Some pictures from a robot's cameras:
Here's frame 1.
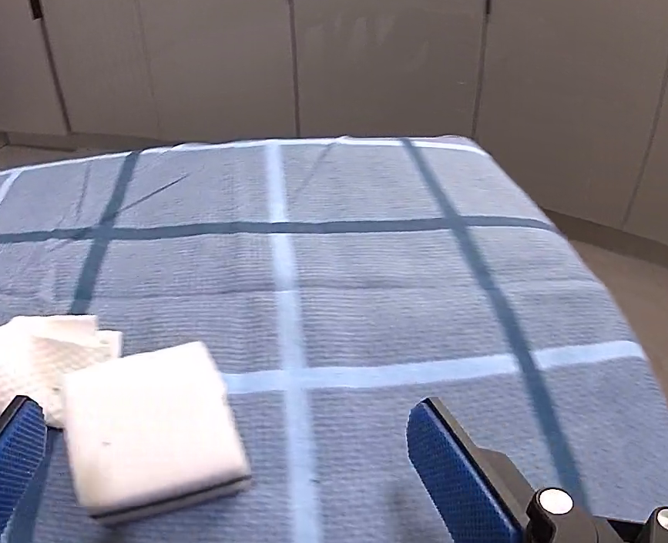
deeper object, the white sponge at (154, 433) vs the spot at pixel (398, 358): The spot at pixel (398, 358)
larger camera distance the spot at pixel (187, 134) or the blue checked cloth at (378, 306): The spot at pixel (187, 134)
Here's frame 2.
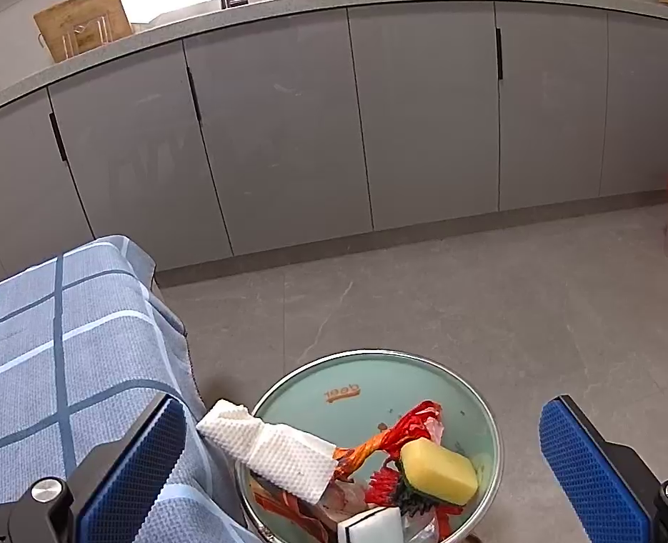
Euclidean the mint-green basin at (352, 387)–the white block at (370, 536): 0.158 metres
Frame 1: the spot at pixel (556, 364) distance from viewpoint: 0.203 metres
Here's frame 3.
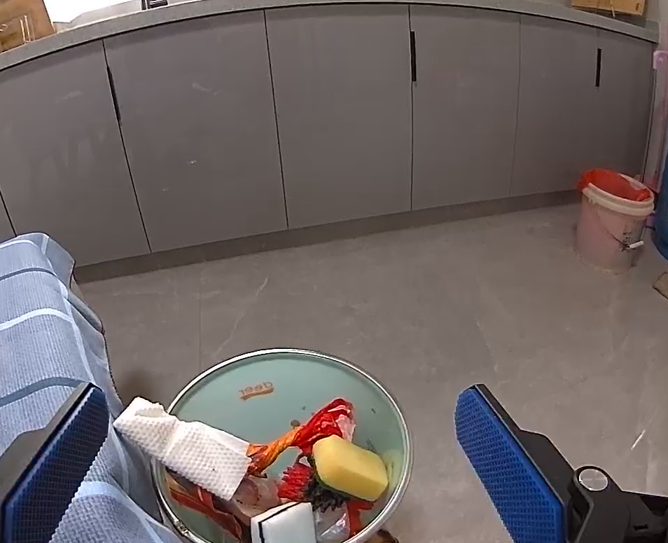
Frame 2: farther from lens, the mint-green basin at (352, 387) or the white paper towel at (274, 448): The mint-green basin
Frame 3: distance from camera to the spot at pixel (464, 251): 1.313 metres
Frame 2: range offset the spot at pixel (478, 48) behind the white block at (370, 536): 0.715 metres
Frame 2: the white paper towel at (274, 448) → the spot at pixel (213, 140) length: 0.982 metres
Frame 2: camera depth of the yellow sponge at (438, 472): 0.341 metres
